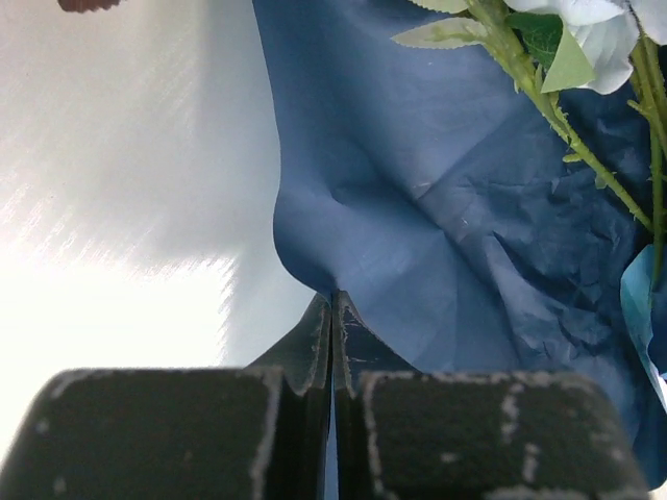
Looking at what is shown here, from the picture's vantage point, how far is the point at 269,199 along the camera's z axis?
0.157m

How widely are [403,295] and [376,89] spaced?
9.9cm

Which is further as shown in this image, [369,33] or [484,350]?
[484,350]

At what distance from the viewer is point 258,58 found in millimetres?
139

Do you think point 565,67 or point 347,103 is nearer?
point 565,67

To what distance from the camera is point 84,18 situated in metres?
0.116

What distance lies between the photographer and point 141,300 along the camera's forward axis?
152 millimetres

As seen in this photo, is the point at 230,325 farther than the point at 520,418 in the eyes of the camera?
Yes

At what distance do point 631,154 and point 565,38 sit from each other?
0.167m

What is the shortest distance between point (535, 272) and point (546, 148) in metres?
0.075

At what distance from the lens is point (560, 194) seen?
23.3cm

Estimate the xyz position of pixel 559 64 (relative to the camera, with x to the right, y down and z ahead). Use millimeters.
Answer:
(61, -51, 114)

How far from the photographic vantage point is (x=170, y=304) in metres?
0.157

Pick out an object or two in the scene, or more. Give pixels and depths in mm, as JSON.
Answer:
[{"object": "blue tissue paper", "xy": [417, 241], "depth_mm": 200}]

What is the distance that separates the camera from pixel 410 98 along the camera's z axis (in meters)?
0.169

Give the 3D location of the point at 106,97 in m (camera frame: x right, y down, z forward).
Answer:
(-0.073, -0.046, 0.125)

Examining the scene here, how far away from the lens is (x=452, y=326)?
229mm

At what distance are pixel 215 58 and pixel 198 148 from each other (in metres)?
0.030
